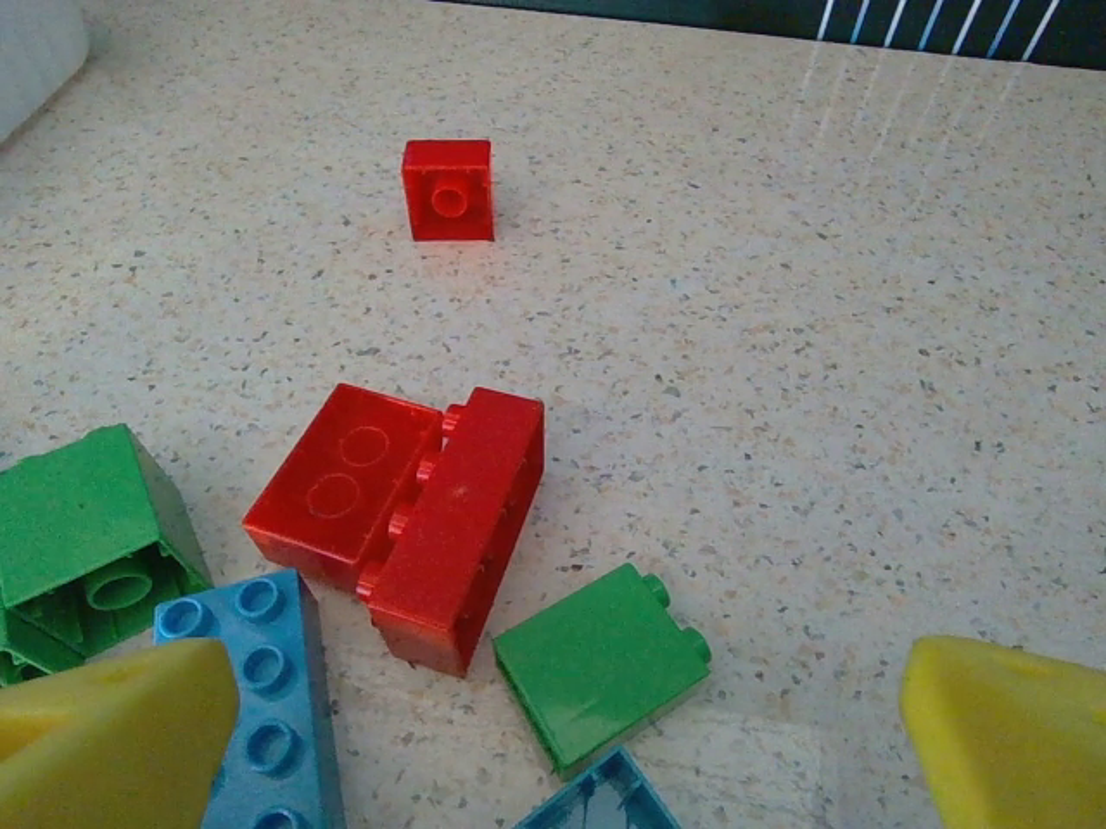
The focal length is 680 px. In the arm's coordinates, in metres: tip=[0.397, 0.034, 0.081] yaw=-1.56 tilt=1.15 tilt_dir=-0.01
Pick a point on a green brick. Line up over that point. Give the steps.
Green brick: at (600, 664)
Where the gripper would land: (555, 770)
Gap right in the picture ≈ 0.009 m
Gap up in the picture ≈ 0.022 m
Picture right, in the arm's axes = (cos(yaw), sin(yaw)) = (cos(-1.56), sin(-1.56)) = (0.011, -1.000)
Picture up, in the arm's axes = (-sin(yaw), cos(yaw)) = (1.000, 0.011)
Move = gap right · picture right + gap up · picture up = 0.009 · (0.011, -1.000) + 0.022 · (1.000, 0.011) = (0.022, -0.009) m
Goal = tip + move = (0.397, 0.034) + (0.022, -0.009) = (0.419, 0.025) m
Distance to move = √(0.022² + (-0.009)²) = 0.024 m
Already lined up (within 0.02 m)? 0.024 ≥ 0.02, so no
